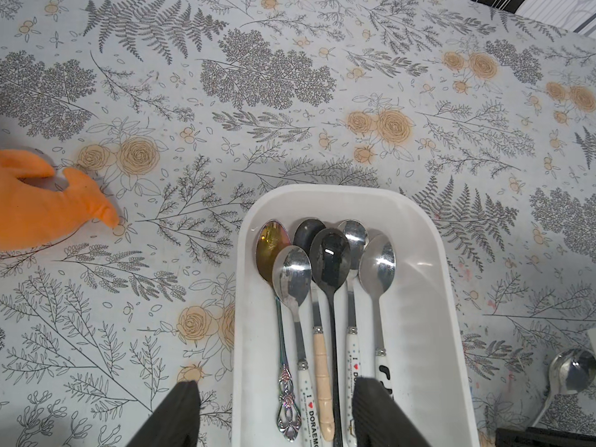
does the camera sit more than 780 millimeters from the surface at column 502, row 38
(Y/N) N
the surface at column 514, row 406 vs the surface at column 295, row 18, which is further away The surface at column 295, row 18
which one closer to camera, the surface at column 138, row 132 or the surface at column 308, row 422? The surface at column 308, row 422
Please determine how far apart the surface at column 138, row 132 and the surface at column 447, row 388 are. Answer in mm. 342 millimeters
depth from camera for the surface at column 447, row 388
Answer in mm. 238 millimeters
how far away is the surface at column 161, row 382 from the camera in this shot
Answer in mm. 238 millimeters
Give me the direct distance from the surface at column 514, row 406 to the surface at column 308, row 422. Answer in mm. 196 millimeters
